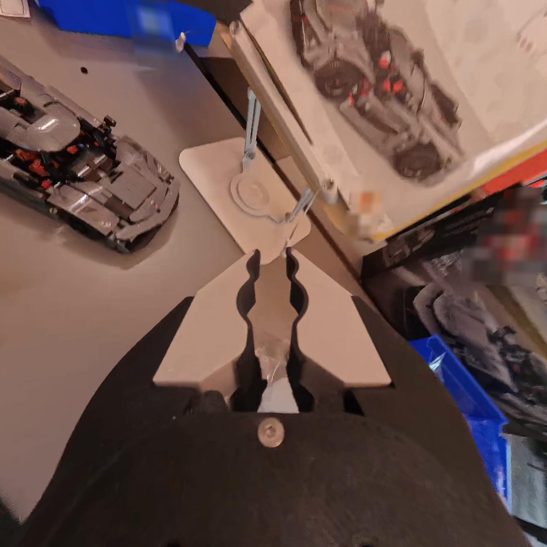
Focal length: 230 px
Question: Depth to pixel [528, 30], please. Use centimetres. A rough figure will do. Leave out the unit.
Answer: 21

Question: Depth to pixel [539, 32], please. Use centimetres. A rough figure will do. Leave out the unit.
Answer: 21

Question: Depth to pixel [169, 336], please. Use centimetres. A rough figure will do. Leave out the unit.
Answer: 8

Question: Depth to pixel [393, 63], please. Use centimetres. A rough figure will do. Leave out the unit.
Answer: 22

Question: Depth to pixel [67, 257], please. Use centimetres. A rough figure will do. Leave out the unit.
Answer: 26

Question: Depth to pixel [65, 31], please. Use centimetres. A rough figure will do. Leave out the unit.
Answer: 34

Question: Give the depth of pixel [43, 38] relative to the camera. Use centimetres. A rough figure will do. Leave out the unit.
Answer: 32

